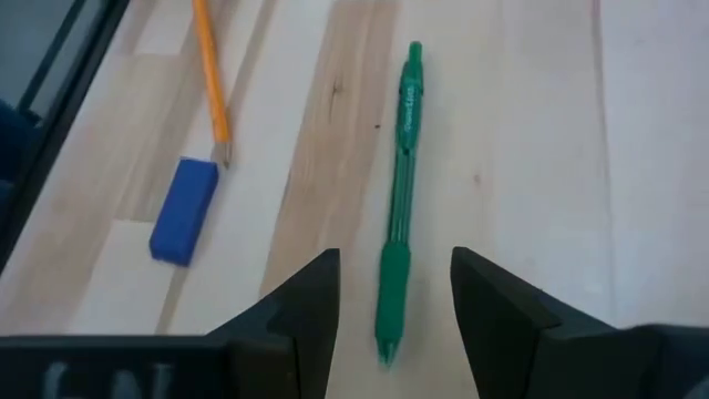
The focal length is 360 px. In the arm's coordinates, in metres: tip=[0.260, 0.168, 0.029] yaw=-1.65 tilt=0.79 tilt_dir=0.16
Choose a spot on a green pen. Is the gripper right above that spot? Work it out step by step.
Green pen: pixel (397, 216)
Going straight down, the gripper lands at: (401, 280)
Gap right in the image ~ -0.001 m
Gap up in the image ~ 0.025 m
Image right, in the arm's axes = (cos(yaw), sin(yaw)) = (cos(-1.65), sin(-1.65)) = (-0.079, -0.997)
Image up, in the arm's axes = (-sin(yaw), cos(yaw)) = (0.997, -0.079)
Move = gap right * image right + gap up * image up = -0.001 * (-0.079, -0.997) + 0.025 * (0.997, -0.079) = (0.025, -0.001) m
Target = tip + move = (0.260, 0.168) + (0.025, -0.001) = (0.285, 0.167) m
Distance to move = sqrt(0.025**2 + (-0.001)**2) = 0.025 m
Lined up (within 0.02 m)? 0.025 >= 0.02, so no
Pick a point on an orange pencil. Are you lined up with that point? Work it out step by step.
Orange pencil: pixel (209, 78)
Going straight down, the gripper lands at: (401, 280)
Gap right in the image ~ -0.097 m
Gap up in the image ~ 0.110 m
Image right, in the arm's axes = (cos(yaw), sin(yaw)) = (cos(-1.65), sin(-1.65)) = (-0.079, -0.997)
Image up, in the arm's axes = (-sin(yaw), cos(yaw)) = (0.997, -0.079)
Move = gap right * image right + gap up * image up = -0.097 * (-0.079, -0.997) + 0.110 * (0.997, -0.079) = (0.117, 0.088) m
Target = tip + move = (0.260, 0.168) + (0.117, 0.088) = (0.377, 0.256) m
Distance to move = sqrt(0.117**2 + 0.088**2) = 0.146 m
Lined up (within 0.02 m)? 0.146 >= 0.02, so no
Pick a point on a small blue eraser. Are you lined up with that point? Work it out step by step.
Small blue eraser: pixel (184, 210)
Going straight down, the gripper lands at: (401, 280)
Gap right in the image ~ -0.096 m
Gap up in the image ~ 0.034 m
Image right, in the arm's axes = (cos(yaw), sin(yaw)) = (cos(-1.65), sin(-1.65)) = (-0.079, -0.997)
Image up, in the arm's axes = (-sin(yaw), cos(yaw)) = (0.997, -0.079)
Move = gap right * image right + gap up * image up = -0.096 * (-0.079, -0.997) + 0.034 * (0.997, -0.079) = (0.041, 0.093) m
Target = tip + move = (0.260, 0.168) + (0.041, 0.093) = (0.301, 0.261) m
Distance to move = sqrt(0.041**2 + 0.093**2) = 0.102 m
Lined up (within 0.02 m)? 0.102 >= 0.02, so no
